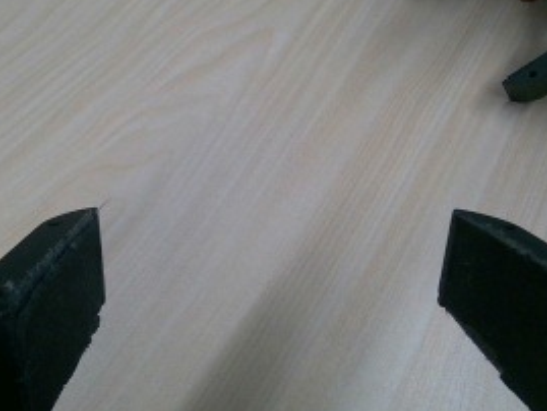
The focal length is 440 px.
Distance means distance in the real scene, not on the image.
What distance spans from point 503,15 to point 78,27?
239mm

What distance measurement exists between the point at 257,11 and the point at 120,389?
205 mm

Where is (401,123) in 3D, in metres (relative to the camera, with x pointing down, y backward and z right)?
(-0.039, -0.218, 0.061)

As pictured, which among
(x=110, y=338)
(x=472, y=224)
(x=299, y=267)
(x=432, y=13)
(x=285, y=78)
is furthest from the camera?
(x=432, y=13)

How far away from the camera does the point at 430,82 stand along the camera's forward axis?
0.233 meters

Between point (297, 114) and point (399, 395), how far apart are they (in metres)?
0.127

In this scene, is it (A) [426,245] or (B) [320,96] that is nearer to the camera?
(A) [426,245]

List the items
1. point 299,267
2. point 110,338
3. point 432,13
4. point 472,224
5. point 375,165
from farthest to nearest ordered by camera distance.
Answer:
point 432,13 → point 375,165 → point 299,267 → point 110,338 → point 472,224

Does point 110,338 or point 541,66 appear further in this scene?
point 541,66

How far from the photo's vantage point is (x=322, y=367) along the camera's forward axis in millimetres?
160

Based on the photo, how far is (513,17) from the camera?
0.865 feet

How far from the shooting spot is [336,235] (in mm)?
185

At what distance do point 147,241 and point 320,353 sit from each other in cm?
7.9

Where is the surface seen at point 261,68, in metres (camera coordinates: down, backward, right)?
(-0.070, -0.227, -0.007)

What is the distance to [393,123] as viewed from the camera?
0.712 feet

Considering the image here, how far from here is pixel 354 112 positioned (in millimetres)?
218

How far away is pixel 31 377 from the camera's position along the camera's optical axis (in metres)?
0.064

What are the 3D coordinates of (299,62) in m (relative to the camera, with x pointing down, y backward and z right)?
(-0.075, -0.232, 0.013)

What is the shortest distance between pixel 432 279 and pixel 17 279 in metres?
0.155

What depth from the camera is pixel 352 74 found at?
231mm

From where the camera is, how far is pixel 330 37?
9.56 inches

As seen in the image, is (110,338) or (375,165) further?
(375,165)

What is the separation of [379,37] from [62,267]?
222 mm
